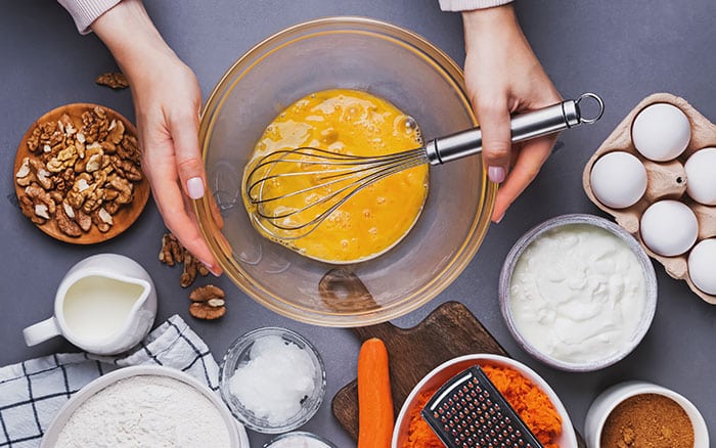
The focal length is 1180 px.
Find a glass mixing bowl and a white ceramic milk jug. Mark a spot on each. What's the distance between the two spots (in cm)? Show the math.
Glass mixing bowl: pixel (375, 76), depth ≈ 89.3 cm
White ceramic milk jug: pixel (100, 306), depth ≈ 91.8 cm
Difference across the image ≈ 27.7 cm
Depth difference = 91.8 - 89.3 = 2.5 cm
Total distance = √(difference across the image² + depth difference²) = √(27.7² + 2.5²) = 27.8 cm
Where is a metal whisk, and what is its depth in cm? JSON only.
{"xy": [372, 170], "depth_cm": 88.0}
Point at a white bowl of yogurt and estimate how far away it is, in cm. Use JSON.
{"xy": [577, 293], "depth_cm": 91.0}
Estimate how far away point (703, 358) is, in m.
0.944
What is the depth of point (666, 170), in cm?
90.2
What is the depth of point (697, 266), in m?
0.901
